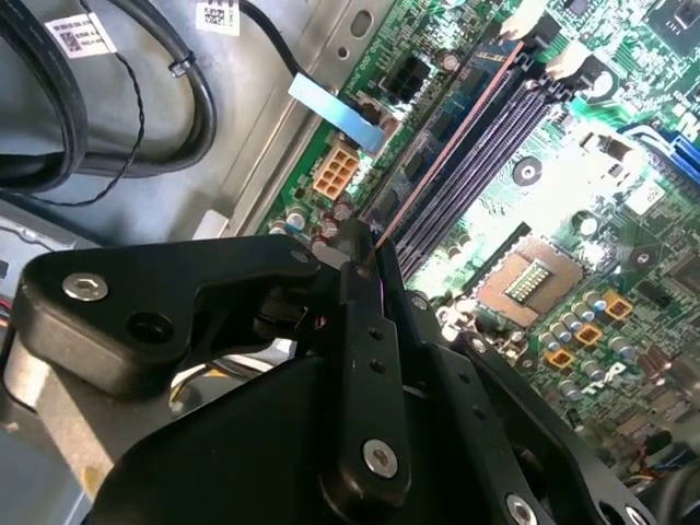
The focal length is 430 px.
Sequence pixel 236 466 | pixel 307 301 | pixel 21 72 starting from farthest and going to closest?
pixel 21 72 → pixel 307 301 → pixel 236 466

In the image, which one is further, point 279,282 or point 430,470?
point 279,282

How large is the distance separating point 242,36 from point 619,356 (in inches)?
9.20

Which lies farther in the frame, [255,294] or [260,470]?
[255,294]

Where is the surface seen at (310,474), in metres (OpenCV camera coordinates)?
(-0.006, 0.032, 0.064)

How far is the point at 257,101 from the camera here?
171 millimetres

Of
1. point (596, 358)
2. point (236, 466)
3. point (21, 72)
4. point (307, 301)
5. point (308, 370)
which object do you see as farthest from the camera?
point (596, 358)

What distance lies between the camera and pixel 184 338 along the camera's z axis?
0.229 feet

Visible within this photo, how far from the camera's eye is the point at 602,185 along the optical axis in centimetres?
17.8

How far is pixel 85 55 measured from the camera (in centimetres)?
15.8

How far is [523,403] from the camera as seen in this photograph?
0.098 m

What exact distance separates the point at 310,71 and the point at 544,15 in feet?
0.268

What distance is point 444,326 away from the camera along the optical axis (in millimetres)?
205

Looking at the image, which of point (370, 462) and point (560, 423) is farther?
point (560, 423)

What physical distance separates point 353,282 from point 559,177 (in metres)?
0.112

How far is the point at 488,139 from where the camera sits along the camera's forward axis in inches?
6.34

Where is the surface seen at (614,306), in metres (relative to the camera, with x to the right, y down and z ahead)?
(0.125, 0.021, 0.203)

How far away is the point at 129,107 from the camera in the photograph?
6.72 inches

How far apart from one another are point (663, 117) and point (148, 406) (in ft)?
0.648

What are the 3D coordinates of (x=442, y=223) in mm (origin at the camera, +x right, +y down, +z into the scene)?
(38, -16, 178)

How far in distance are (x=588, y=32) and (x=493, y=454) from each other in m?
0.149

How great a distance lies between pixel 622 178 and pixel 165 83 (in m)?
0.188

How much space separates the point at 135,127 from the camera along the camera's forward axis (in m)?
0.174
